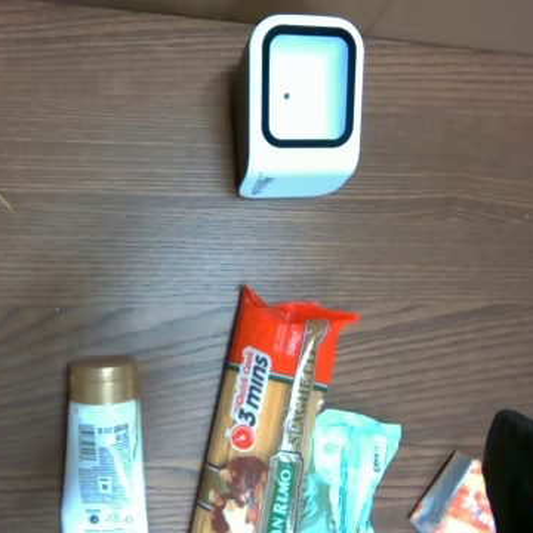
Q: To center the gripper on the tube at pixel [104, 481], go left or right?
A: The side of the gripper that the tube at pixel [104, 481] is on is the left.
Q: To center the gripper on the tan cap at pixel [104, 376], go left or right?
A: The side of the gripper that the tan cap at pixel [104, 376] is on is the left.
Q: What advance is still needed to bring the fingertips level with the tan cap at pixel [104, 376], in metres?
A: Moving straight along its axis, the tool tip reaches the level of the tan cap at pixel [104, 376] after 0.197 m.
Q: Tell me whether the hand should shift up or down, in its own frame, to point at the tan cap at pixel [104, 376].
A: To aim directly at the tan cap at pixel [104, 376], the end effector must shift, in its own frame, down.
